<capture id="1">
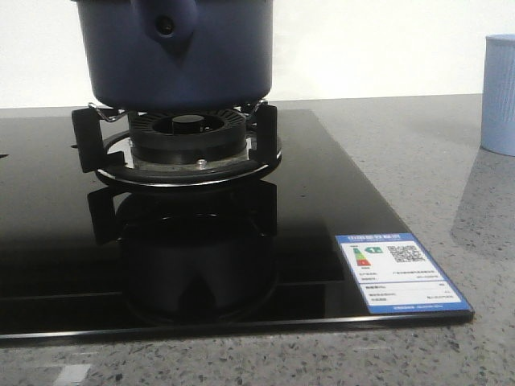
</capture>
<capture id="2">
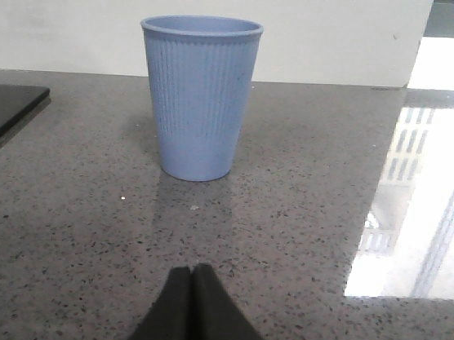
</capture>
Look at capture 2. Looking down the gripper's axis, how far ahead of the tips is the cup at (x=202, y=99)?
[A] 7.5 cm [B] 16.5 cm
[B] 16.5 cm
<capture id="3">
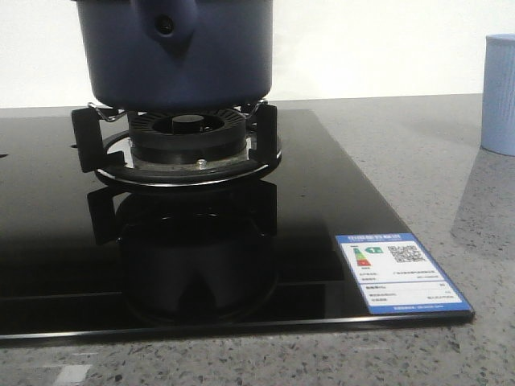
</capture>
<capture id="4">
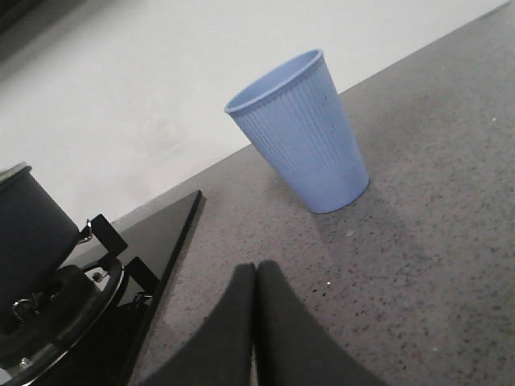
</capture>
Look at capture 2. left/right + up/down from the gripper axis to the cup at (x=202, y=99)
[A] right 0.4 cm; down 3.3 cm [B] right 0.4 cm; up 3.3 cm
[B] right 0.4 cm; up 3.3 cm
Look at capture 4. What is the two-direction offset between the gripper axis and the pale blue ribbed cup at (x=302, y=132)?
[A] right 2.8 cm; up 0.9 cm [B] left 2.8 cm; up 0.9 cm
[A] right 2.8 cm; up 0.9 cm
